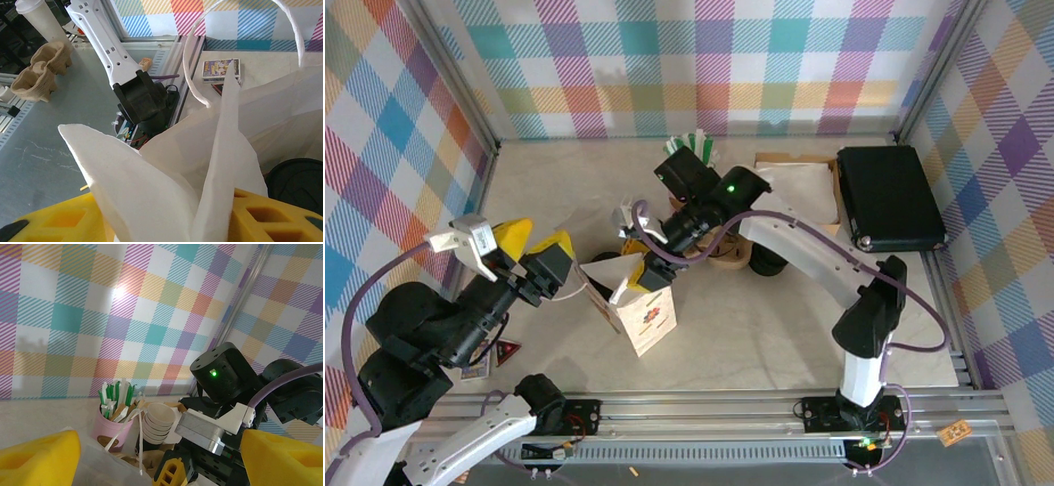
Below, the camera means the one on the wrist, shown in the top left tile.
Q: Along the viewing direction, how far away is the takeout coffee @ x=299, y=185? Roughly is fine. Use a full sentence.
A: The depth of the takeout coffee @ x=299, y=185 is 22cm.
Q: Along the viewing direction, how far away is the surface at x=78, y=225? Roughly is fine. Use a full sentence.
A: The depth of the surface at x=78, y=225 is 6cm.
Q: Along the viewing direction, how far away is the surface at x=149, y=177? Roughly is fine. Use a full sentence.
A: The depth of the surface at x=149, y=177 is 8cm.
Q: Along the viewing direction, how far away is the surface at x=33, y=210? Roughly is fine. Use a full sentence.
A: The depth of the surface at x=33, y=210 is 44cm.
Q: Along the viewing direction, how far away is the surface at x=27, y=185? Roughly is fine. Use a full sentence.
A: The depth of the surface at x=27, y=185 is 48cm.
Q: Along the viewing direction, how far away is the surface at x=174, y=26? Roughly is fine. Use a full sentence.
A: The depth of the surface at x=174, y=26 is 61cm.
